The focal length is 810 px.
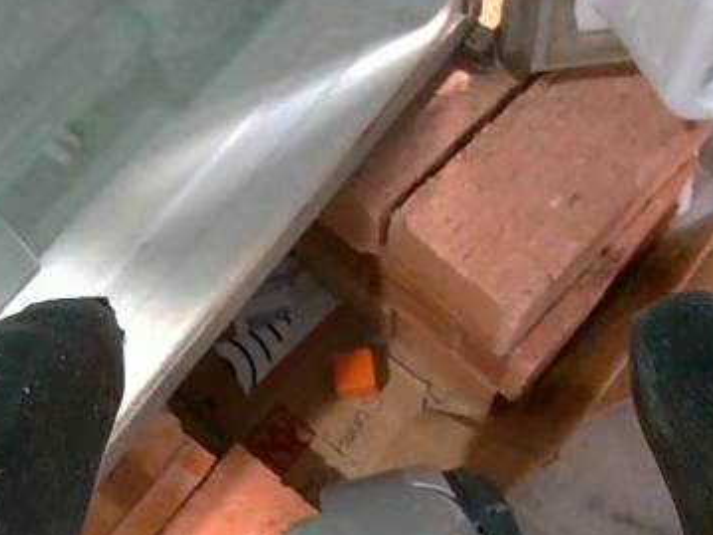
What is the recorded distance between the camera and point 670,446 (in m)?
0.093

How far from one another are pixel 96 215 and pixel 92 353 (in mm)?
322

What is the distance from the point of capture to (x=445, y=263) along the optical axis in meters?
0.438

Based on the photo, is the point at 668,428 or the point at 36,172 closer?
the point at 668,428

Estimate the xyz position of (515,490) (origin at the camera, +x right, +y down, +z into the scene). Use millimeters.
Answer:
(113, 160, 580)

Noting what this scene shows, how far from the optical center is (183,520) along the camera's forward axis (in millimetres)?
502

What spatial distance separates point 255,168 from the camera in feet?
1.326

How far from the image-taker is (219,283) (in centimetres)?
38.0

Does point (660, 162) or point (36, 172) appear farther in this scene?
point (660, 162)

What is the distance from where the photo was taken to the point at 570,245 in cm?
44.1

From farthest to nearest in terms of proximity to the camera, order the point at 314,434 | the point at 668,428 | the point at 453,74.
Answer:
the point at 314,434 > the point at 453,74 > the point at 668,428

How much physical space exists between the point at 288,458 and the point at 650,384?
50.8 centimetres

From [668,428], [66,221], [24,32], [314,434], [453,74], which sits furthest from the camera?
[314,434]

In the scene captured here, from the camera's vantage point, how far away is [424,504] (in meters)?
0.262

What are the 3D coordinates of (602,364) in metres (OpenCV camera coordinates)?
(0.165, 0.066, 0.551)

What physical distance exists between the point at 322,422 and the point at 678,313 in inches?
20.25

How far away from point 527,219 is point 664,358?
361mm

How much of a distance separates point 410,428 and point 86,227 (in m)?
0.292

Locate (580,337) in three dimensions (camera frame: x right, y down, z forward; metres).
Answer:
(0.157, 0.049, 0.574)

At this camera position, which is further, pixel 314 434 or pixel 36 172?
pixel 314 434

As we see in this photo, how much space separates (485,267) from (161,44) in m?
0.200

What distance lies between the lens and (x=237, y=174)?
1.320 feet

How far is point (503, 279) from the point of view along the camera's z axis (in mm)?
433
